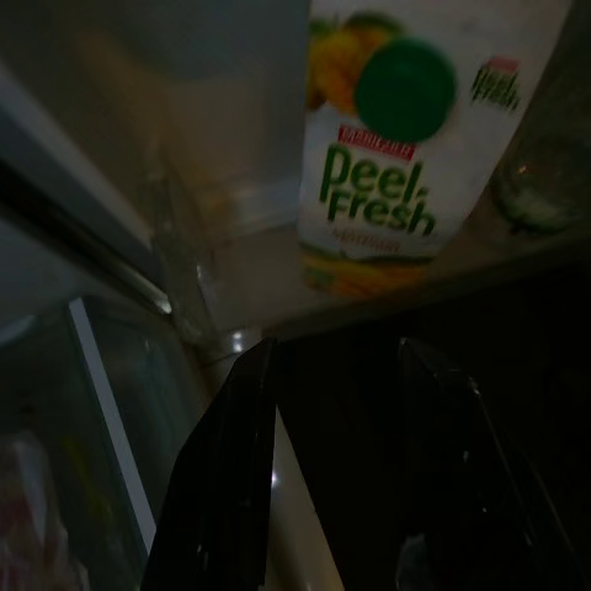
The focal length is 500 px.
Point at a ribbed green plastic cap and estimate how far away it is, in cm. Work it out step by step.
Pixel: (414, 73)
Opposite edges: (383, 137), (429, 45)
Span in pixels = √((429 - 383)² + (137 - 45)²) = 103 px
True span ≈ 3.0 cm
Distance from the camera = focal length × true span / span in pixels = 500 × 3.0 / 103 = 14.6 cm
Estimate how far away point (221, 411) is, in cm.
8.3
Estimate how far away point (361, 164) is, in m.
0.171
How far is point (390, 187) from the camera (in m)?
0.178
